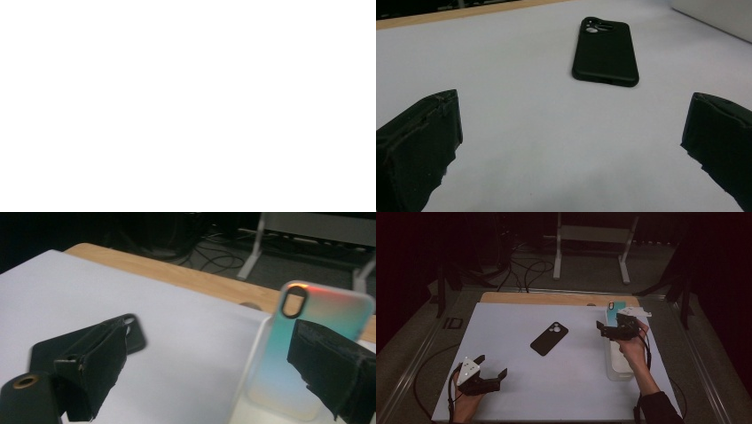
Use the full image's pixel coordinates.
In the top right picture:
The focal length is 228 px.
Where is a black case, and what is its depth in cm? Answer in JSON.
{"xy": [603, 52], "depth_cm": 29.6}
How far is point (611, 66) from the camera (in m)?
0.272
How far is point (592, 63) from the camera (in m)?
0.275
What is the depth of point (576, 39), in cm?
34.2
